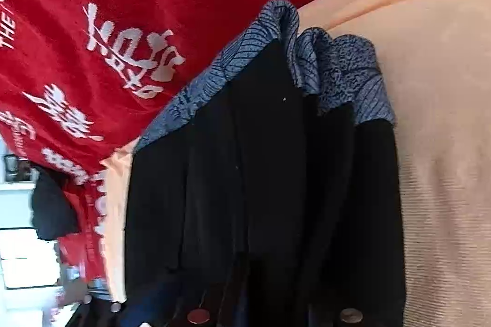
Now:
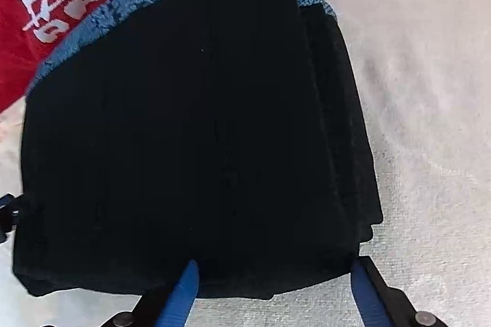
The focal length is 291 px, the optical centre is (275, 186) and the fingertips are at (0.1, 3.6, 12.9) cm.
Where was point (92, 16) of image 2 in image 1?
[174, 101]
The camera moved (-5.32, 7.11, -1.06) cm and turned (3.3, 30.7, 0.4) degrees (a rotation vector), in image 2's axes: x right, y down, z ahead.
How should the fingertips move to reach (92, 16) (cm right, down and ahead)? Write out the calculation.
Same point in image 1: (174, 101)
Lens distortion: too large to triangulate
Estimated depth ~ 14.3 cm
Right of the camera ~ -12.5 cm
Down from the camera ~ -11.7 cm
Offset = (right, down, depth) - fingertips = (-12.5, -11.7, 14.3) - (0.1, 3.6, 12.9) = (-12.6, -15.3, 1.4) cm
Between the fingers? no
